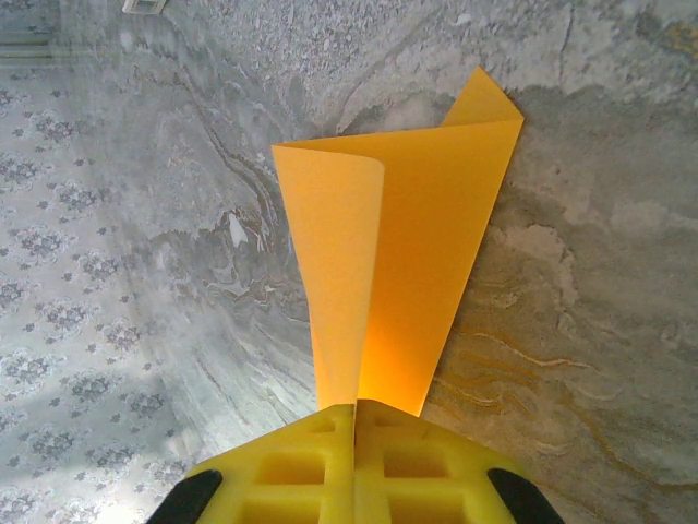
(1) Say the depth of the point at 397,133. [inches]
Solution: 3.9
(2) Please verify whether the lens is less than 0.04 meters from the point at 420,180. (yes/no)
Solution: no
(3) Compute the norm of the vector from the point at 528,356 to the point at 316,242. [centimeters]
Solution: 7.6
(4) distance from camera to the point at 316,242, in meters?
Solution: 0.144
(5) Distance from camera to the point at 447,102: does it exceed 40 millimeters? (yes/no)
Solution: yes
